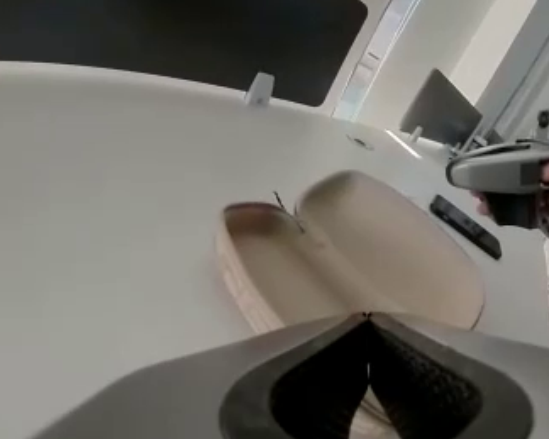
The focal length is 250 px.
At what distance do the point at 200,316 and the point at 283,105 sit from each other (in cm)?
44.1

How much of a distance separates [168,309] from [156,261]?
33 mm

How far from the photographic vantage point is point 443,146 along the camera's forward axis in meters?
0.90

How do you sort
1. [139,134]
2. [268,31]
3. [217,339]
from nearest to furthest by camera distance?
[217,339]
[139,134]
[268,31]

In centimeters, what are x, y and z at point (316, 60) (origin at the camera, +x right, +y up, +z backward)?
(6.1, 29.9, -43.0)

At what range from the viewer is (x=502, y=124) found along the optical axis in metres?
1.52

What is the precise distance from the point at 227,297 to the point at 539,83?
296.3 centimetres

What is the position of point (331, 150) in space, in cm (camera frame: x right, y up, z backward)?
(8.6, 11.1, -39.4)

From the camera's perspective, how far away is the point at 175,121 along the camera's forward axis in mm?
297

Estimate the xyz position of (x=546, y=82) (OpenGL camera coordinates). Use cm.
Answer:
(243.1, 130.3, -127.0)

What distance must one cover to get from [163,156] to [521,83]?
2.60 m

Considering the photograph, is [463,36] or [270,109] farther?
[463,36]

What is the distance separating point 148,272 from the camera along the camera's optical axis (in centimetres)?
15.8

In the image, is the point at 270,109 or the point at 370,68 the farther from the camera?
the point at 370,68

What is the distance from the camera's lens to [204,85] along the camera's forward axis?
1.287 ft

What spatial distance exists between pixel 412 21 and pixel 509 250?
34.61 inches

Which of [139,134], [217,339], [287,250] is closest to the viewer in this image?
[217,339]

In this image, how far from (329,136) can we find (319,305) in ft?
1.15

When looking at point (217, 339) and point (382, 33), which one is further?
point (382, 33)

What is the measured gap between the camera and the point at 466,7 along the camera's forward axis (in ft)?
2.34

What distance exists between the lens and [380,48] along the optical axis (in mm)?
731

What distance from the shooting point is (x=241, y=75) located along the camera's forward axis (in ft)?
1.31

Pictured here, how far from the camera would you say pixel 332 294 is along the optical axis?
6.95 inches
